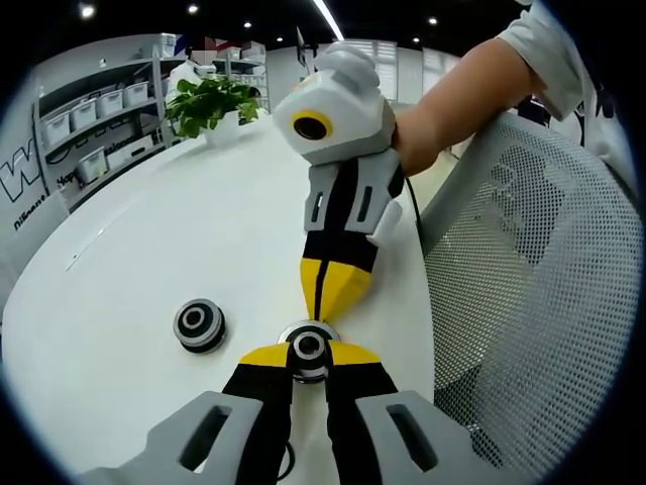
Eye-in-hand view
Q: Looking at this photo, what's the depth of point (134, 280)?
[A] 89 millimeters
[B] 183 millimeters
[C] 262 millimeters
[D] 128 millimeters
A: B
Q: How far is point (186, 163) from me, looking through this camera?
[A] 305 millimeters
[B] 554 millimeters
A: B
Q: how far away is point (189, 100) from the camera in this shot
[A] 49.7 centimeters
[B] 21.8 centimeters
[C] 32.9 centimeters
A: A
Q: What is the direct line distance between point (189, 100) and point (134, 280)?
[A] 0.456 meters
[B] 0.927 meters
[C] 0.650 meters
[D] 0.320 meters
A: C
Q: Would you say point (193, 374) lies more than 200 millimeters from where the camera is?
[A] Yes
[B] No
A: B
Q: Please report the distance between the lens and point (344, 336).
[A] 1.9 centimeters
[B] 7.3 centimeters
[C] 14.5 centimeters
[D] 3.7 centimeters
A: C
